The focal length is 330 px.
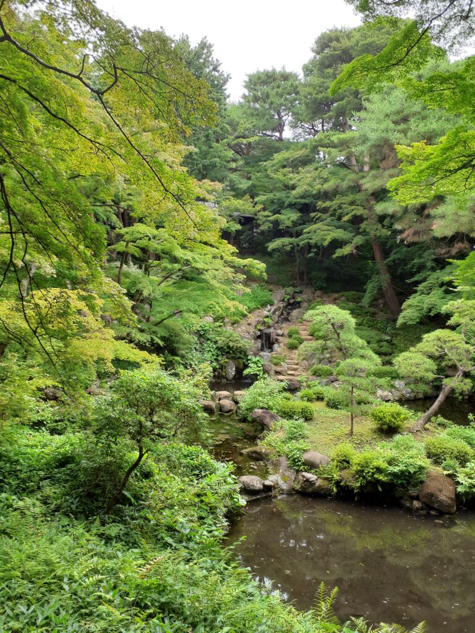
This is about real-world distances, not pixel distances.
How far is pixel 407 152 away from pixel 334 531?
5932 mm

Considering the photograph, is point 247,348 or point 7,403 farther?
point 247,348

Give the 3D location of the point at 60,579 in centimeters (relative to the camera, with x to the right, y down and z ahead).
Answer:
(-121, 180, 223)

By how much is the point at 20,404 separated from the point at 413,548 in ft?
18.5

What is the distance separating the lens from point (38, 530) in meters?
2.79

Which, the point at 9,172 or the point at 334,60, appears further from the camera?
the point at 334,60

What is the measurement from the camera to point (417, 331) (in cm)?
1412

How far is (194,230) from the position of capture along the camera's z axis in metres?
3.55

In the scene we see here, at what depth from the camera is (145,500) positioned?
3.92 m

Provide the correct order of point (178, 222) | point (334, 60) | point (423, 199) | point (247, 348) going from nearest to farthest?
point (178, 222) → point (423, 199) → point (247, 348) → point (334, 60)

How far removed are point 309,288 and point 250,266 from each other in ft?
35.1

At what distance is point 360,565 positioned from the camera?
4.41 m

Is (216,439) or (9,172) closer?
(9,172)

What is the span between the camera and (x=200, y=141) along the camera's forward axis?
54.2 feet

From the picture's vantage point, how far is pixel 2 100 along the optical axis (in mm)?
2479

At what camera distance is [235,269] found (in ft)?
65.6

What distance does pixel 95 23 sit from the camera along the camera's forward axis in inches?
97.7

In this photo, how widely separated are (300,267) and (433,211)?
11.0 meters

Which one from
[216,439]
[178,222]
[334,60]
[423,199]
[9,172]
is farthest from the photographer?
[334,60]

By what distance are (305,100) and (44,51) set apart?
19.1 meters

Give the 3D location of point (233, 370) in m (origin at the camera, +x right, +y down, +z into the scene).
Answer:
(-0.17, 2.24, 13.48)

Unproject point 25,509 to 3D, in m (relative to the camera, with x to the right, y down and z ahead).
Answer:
(-1.99, 1.82, 3.07)

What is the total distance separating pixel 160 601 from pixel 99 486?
1787mm
